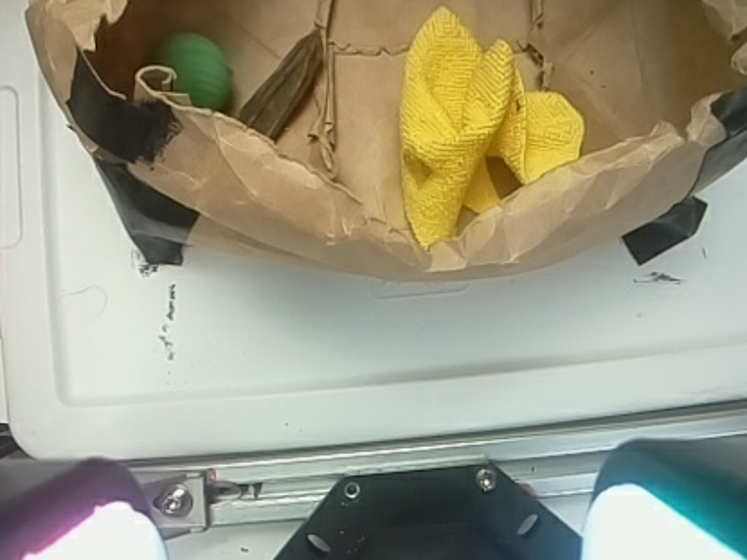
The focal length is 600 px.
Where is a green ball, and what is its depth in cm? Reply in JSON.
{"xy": [197, 62], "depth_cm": 25.8}
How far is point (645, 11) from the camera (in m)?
0.284
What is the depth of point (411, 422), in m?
0.276
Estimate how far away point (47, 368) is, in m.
0.283
